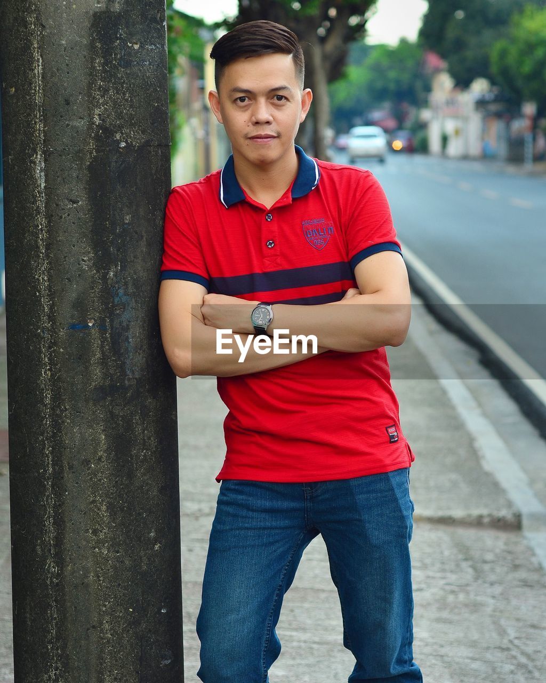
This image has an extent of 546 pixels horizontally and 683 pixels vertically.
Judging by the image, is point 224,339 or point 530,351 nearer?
point 224,339

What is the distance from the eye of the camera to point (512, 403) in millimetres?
7777

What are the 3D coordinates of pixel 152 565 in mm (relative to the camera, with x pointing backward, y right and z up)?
(-2375, -277, -513)

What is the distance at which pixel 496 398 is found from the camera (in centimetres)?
794

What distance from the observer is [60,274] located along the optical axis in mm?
2197

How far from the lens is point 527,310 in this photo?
11484mm

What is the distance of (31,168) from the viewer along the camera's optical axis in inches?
85.8

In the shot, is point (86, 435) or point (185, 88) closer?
point (86, 435)

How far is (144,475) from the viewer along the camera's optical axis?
2.34 m

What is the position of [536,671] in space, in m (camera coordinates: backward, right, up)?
(-3.60, 0.92, -1.15)

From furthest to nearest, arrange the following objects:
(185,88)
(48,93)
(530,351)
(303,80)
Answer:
(185,88) → (530,351) → (303,80) → (48,93)

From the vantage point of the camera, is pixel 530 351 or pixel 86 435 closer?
pixel 86 435

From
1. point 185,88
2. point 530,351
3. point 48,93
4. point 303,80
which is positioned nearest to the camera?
point 48,93

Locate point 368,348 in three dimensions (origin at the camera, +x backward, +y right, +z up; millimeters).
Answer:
(-2443, 224, -16)

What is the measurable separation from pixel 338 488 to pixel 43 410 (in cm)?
70

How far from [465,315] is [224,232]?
9305 mm

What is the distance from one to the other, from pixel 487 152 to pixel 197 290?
3152 inches

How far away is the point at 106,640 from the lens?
7.61ft

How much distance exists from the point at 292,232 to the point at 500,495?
10.8 ft

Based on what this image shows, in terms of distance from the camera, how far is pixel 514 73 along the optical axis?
57156 millimetres

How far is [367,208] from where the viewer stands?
2.48m

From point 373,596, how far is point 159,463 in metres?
0.60

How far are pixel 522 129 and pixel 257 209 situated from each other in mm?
69943
